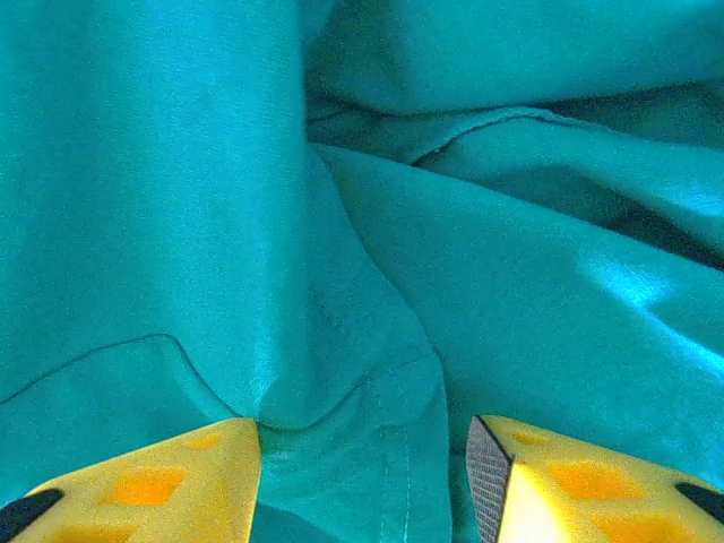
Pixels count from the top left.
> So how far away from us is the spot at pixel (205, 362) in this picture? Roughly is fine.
Approximately 0.10 m.
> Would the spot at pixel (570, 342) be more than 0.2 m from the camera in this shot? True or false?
False.
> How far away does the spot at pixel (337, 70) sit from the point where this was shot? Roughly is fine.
Approximately 0.10 m.
